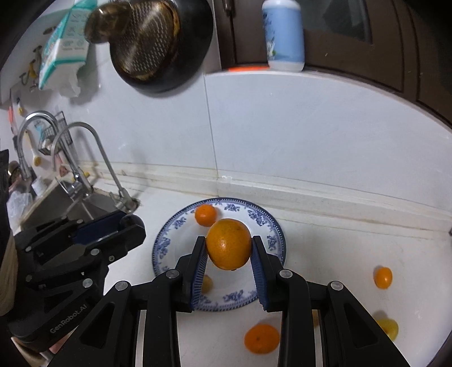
In this photo, which way should my eyes move to go from the small orange at (x=204, y=213) to the faucet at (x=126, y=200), right or left?
[A] left
[B] right
-> [A]
Suppose the robot is aiming for the small orange at (x=204, y=213) but is positioned above the faucet by mistake. To fix this, should it move left or right?
[A] right
[B] left
-> [A]
